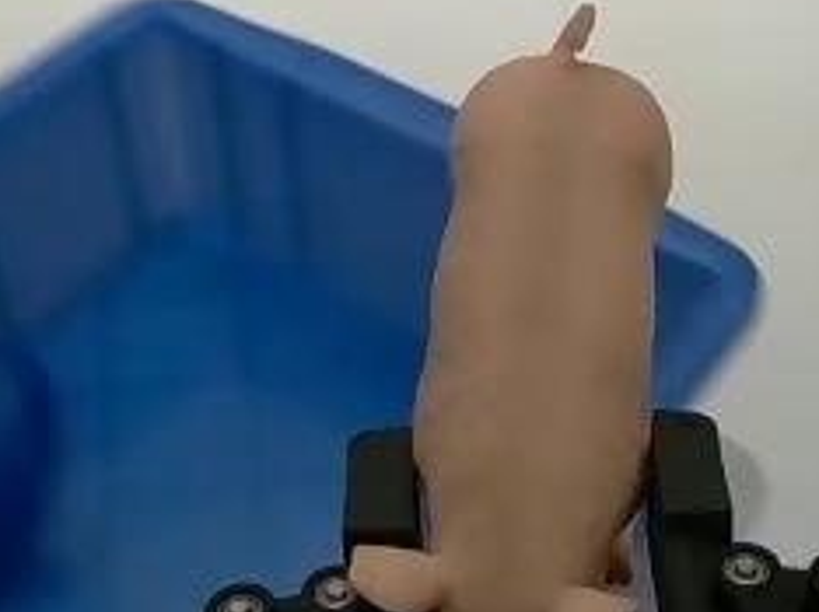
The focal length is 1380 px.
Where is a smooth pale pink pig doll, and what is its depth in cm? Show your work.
Position in the image: (533, 421)
Endpoints: (426, 373), (649, 395)
Size in the image = sqrt((649 - 426)**2 + (395 - 373)**2) = 224 px
Real size ~ 2.7 cm
Depth = focal length * real size / size in the image = 1380 * 2.7 / 224 = 16.6 cm
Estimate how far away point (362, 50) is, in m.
0.46
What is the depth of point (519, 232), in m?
0.17
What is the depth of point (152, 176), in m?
0.37
